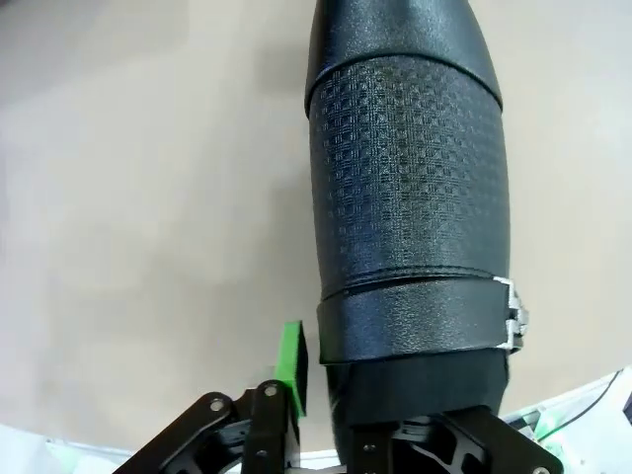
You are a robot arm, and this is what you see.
The image puts the spot at pixel column 299, row 163 at a depth of 16.2 cm.
The spot at pixel column 304, row 202 is at a depth of 16.9 cm.
The actual distance between the spot at pixel column 616, row 233 and the spot at pixel column 160, row 224 is close to 28.4 cm.
Looking at the spot at pixel column 160, row 224 and the spot at pixel column 57, row 431, the camera sits closer to the spot at pixel column 160, row 224.
